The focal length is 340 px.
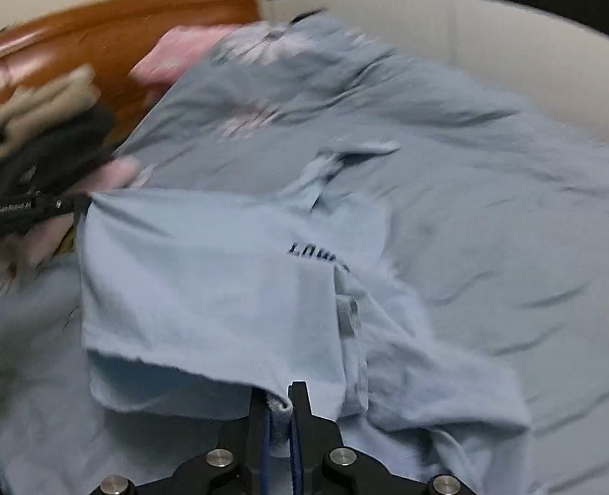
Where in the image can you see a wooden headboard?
(57, 44)

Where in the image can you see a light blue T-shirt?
(211,280)

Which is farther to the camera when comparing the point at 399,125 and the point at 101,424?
the point at 399,125

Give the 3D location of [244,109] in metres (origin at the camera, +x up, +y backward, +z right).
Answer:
(0.336, -0.753, -0.135)

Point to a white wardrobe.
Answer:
[441,11]

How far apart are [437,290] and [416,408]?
0.494ft

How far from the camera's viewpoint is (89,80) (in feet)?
1.26

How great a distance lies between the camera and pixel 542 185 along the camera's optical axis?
453 millimetres

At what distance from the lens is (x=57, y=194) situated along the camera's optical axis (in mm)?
439

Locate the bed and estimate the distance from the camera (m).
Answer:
[523,236], 0.365 m

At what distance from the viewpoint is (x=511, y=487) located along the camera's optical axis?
0.15 metres

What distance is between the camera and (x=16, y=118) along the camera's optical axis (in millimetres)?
293

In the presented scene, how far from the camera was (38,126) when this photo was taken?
319 millimetres

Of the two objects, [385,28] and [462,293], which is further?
[385,28]

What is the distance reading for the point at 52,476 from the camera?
0.565 feet

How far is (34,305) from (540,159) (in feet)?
2.84

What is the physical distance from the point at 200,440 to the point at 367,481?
19.2 centimetres

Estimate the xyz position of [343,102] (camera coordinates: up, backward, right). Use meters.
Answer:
(0.383, -0.824, 0.107)

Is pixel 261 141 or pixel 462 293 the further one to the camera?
pixel 261 141

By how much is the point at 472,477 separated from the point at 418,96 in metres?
0.77

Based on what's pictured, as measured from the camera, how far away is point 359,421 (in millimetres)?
200
